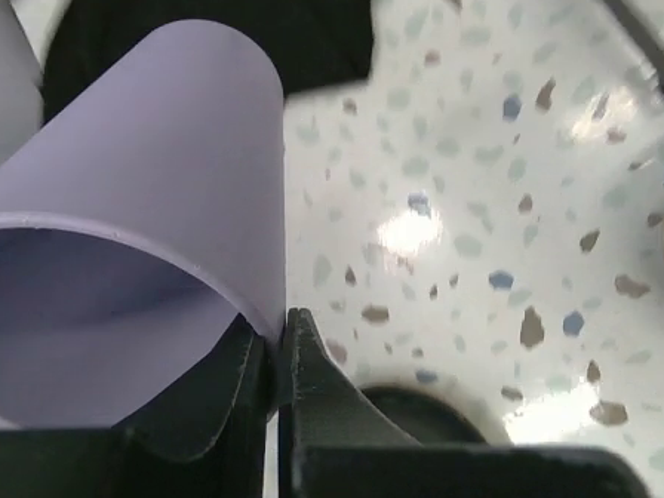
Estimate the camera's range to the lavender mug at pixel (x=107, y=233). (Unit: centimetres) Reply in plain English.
It's roughly 9.8cm from the lens.
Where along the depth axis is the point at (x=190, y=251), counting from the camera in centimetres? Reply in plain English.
Roughly 10.4cm.
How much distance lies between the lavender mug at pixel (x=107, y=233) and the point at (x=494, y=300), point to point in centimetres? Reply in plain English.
I'd say 33.2cm.
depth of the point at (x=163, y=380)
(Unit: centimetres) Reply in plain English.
15.8cm, roughly.
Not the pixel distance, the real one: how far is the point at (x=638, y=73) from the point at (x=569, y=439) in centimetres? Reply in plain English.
~23.3cm
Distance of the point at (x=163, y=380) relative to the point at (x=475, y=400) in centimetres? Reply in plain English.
I get 29.1cm.
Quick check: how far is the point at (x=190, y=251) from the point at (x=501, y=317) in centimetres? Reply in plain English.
Roughly 32.3cm in a straight line.
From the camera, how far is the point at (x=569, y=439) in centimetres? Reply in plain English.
Looks like 38.0cm.
